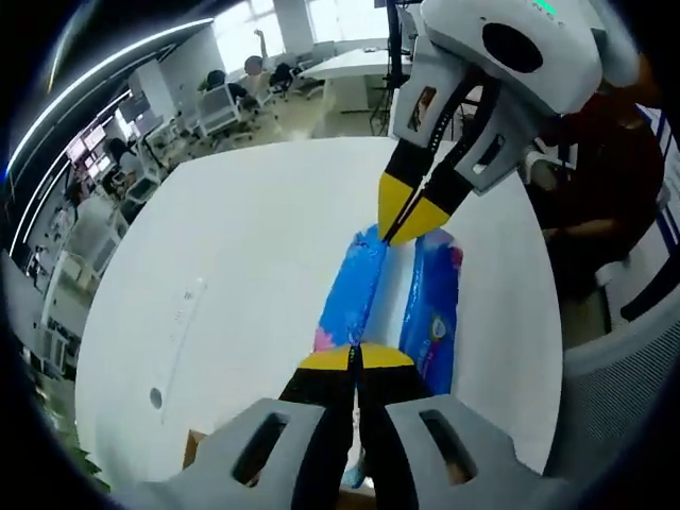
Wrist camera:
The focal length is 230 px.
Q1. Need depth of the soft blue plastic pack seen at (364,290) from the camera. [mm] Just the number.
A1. 146

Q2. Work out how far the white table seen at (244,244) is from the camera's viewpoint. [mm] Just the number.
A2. 370

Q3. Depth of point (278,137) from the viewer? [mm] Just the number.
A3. 2302

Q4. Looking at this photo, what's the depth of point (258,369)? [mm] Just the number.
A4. 242

